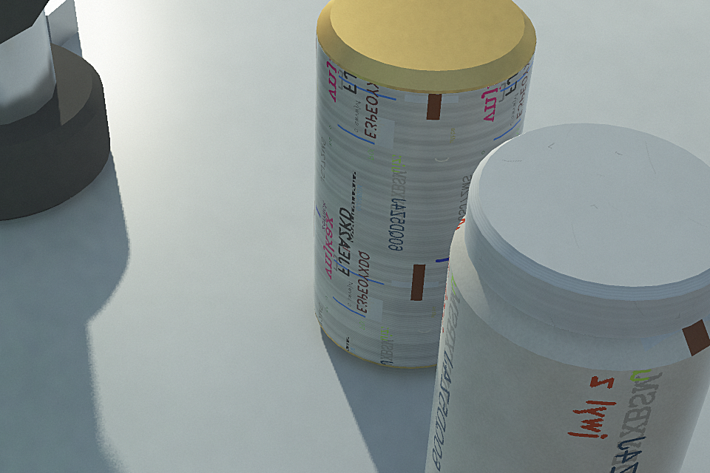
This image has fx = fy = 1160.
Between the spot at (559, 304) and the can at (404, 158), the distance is 110 millimeters.
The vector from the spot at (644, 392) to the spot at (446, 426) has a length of 57 millimeters.
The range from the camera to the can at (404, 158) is 340 millimeters.
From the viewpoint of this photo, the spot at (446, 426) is 289 millimeters away.
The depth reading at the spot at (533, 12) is 592 millimeters.
